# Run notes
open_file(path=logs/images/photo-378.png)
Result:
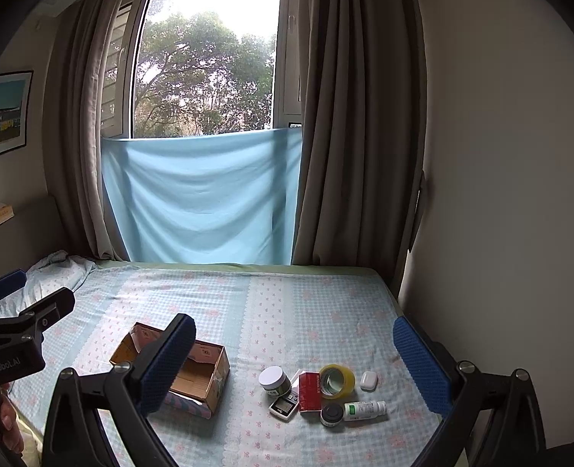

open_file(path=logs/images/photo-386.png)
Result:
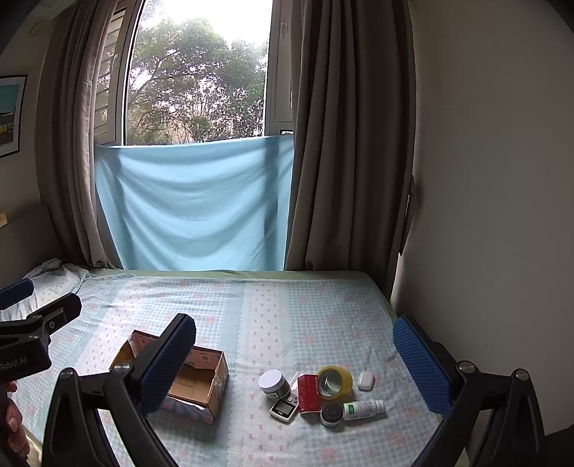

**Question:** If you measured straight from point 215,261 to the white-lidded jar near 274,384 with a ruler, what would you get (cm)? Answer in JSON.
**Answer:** {"estimate_cm": 93.3}

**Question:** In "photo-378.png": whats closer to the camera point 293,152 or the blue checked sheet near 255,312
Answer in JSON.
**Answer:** {"estimate": "blue checked sheet near 255,312"}

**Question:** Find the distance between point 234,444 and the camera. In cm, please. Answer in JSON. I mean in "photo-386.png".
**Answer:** {"estimate_cm": 36.9}

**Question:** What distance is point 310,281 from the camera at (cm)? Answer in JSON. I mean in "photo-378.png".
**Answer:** {"estimate_cm": 97.1}

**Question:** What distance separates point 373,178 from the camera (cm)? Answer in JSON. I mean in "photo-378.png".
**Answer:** {"estimate_cm": 97.2}

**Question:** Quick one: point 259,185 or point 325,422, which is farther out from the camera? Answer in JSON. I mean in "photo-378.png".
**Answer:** {"estimate": "point 259,185"}

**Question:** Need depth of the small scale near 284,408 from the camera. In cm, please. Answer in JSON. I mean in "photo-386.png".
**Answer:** {"estimate_cm": 46.9}

